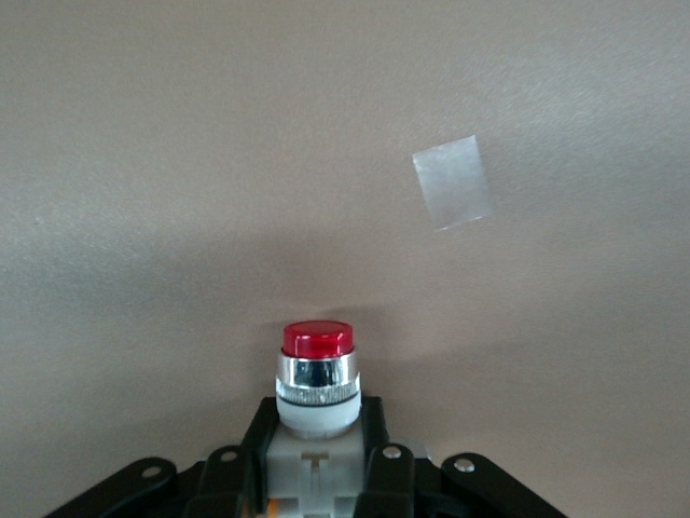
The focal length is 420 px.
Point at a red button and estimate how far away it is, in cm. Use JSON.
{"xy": [313, 339], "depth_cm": 12.3}
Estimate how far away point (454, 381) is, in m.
0.163
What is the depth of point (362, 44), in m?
0.145
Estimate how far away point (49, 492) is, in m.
0.165
